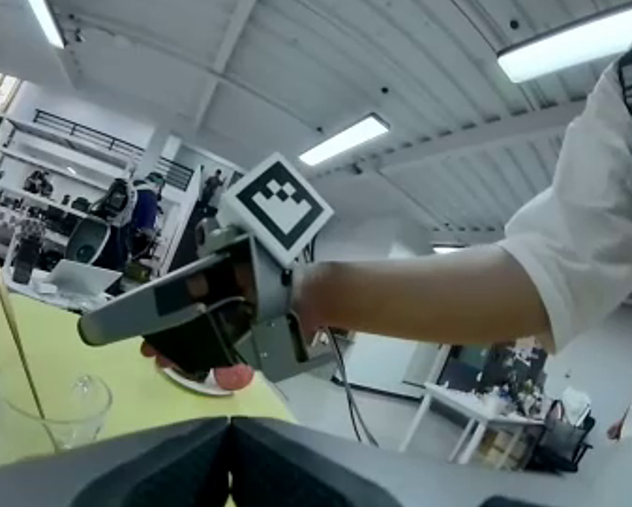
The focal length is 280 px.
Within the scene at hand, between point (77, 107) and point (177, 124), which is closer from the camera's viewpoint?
point (177, 124)

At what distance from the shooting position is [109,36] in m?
1.715

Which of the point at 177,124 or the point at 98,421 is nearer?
the point at 98,421

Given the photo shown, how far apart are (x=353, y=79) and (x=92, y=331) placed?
248.2 cm

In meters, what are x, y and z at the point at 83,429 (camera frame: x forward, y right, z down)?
(0.098, -0.117, 0.094)

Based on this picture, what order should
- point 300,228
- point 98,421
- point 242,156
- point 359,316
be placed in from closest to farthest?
point 98,421 → point 300,228 → point 359,316 → point 242,156

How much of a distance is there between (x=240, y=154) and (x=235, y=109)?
2.737ft

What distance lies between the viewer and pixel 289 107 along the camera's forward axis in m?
2.656

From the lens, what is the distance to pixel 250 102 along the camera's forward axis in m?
2.741

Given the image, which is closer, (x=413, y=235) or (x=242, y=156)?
(x=242, y=156)

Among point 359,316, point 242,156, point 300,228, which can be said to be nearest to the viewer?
point 300,228

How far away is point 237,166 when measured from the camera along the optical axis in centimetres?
380.7

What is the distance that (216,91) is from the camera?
2.632 meters

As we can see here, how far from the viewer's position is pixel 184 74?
242.7 cm

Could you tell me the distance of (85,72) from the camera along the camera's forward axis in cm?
243.8

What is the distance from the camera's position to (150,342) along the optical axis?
0.176 metres

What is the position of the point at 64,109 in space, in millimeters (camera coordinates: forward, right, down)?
(3895, -4698, -3101)

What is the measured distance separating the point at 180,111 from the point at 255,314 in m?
3.830

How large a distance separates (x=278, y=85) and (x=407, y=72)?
3.601 ft

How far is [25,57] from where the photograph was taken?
194.7cm

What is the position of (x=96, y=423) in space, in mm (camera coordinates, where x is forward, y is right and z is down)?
(107, -115, 95)

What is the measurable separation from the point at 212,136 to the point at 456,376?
3.780 metres

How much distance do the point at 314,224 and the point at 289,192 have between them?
0.029m
